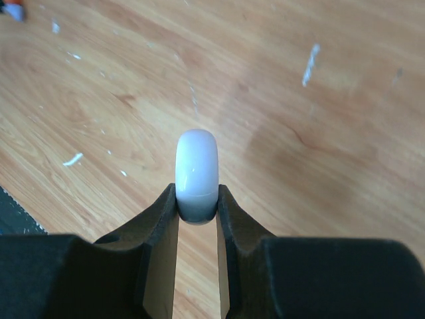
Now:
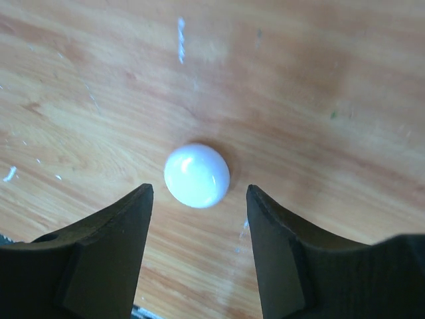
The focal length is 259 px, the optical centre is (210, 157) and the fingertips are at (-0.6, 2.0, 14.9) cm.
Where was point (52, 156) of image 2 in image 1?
[126, 150]
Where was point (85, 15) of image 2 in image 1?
[217, 25]
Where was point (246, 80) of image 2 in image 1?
[371, 115]
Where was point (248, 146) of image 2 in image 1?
[352, 183]
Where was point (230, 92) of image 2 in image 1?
[349, 124]
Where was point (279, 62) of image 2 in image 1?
[415, 104]
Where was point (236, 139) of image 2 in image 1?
[339, 173]
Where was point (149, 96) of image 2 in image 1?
[257, 111]
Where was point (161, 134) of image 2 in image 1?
[256, 152]
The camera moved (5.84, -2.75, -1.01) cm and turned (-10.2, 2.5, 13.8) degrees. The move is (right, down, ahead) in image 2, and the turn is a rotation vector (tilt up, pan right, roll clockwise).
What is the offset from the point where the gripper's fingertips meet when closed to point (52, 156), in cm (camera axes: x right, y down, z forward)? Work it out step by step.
In image 1: (126, 150)
Lens distortion: small
With the camera's turn undone = (126, 150) rotated by (10.2, -2.5, -13.8) degrees = (107, 126)
Disparity in x = 107 - 52 = 55 px
Pixels from centre = 107 - 210 = -103 px
Depth = (focal length * move right - pixels from centre * move ahead) / disparity = (259 * 5.84 - (-103) * (-1.01)) / 55 = (1512.56 - 104.03) / 55 = 1408.53 / 55 = 25.6 cm
Right of the camera ≈ -15.8 cm
Down from the camera ≈ -0.2 cm
Offset = (right, down, depth) - fingertips = (-15.8, -0.2, 25.6) - (-0.6, 2.0, 14.9) = (-15.2, -2.2, 10.7) cm
Between the fingers? no
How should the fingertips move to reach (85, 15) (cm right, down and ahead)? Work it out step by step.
In image 1: (217, 25)
Lens distortion: small
With the camera's turn undone = (217, 25) rotated by (10.2, -2.5, -13.8) degrees = (164, -36)
Disparity in x = 164 - 85 = 79 px
Pixels from centre = 164 - 210 = -46 px
Depth = (focal length * move right - pixels from centre * move ahead) / disparity = (259 * 5.84 - (-46) * (-1.01)) / 79 = (1512.56 - 46.46) / 79 = 1466.1 / 79 = 18.6 cm
Right of the camera ≈ -9.0 cm
Down from the camera ≈ -10.4 cm
Offset = (right, down, depth) - fingertips = (-9.0, -10.4, 18.6) - (-0.6, 2.0, 14.9) = (-8.4, -12.4, 3.7) cm
Between the fingers? no
